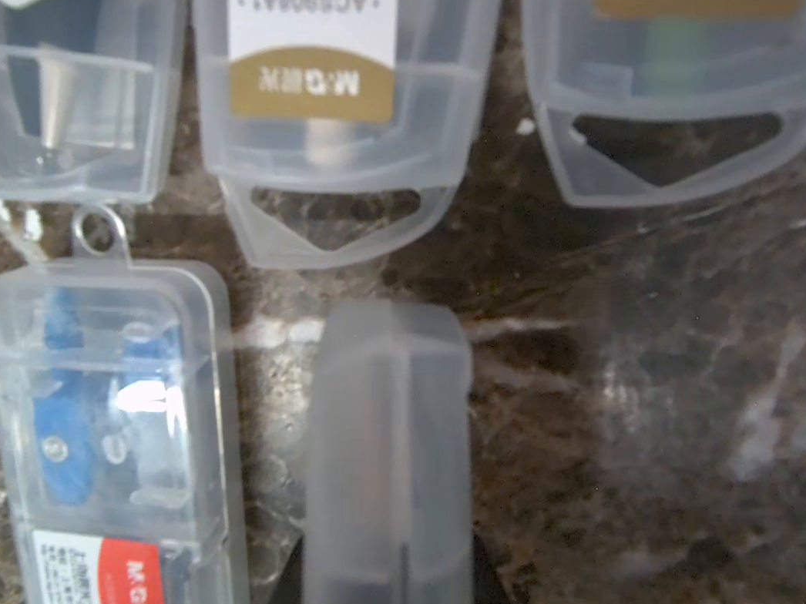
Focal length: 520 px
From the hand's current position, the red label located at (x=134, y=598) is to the left.
